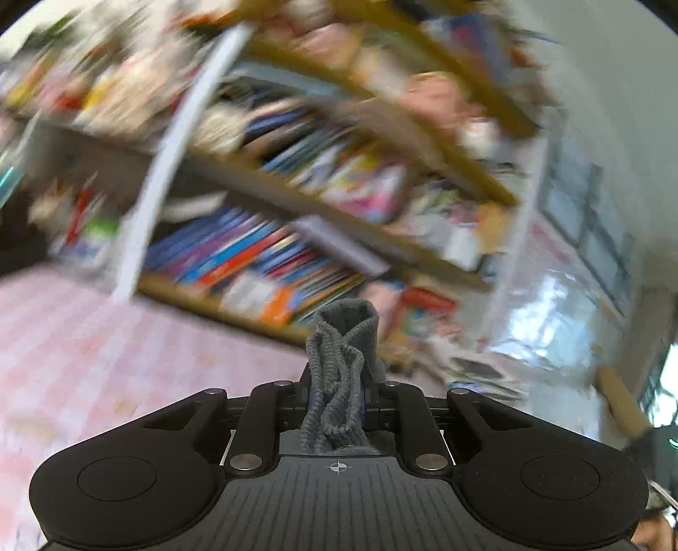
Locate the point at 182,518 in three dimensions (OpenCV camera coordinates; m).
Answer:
(-0.028, 0.040, 0.041)

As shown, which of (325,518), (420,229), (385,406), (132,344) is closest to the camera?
(325,518)

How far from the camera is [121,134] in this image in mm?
452

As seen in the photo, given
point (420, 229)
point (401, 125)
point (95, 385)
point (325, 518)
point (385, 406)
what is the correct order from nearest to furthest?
point (325, 518) → point (385, 406) → point (95, 385) → point (401, 125) → point (420, 229)

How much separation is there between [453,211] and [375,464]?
0.79 m

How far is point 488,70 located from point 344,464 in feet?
3.45

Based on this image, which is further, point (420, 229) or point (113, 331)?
point (420, 229)

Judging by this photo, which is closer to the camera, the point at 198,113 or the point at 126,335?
the point at 126,335

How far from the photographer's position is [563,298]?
1594 millimetres

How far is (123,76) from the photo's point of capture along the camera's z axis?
1.331 ft

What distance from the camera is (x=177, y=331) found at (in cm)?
49.7

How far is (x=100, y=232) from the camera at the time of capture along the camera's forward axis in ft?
1.70

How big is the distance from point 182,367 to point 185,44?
0.85 metres

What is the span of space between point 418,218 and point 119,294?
0.69 metres

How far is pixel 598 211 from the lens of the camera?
157.0cm

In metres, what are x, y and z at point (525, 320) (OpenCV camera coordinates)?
(0.968, 0.142, 1.458)

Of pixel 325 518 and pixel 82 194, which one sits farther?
pixel 82 194

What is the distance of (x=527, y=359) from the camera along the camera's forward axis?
61.99 inches

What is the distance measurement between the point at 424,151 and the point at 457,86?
21.7 centimetres

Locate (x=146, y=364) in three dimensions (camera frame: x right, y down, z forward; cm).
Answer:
(-24.8, 9.1, 34.5)

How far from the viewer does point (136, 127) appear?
440 mm

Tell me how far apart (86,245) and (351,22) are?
854 mm

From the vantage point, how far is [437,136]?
27.55 inches
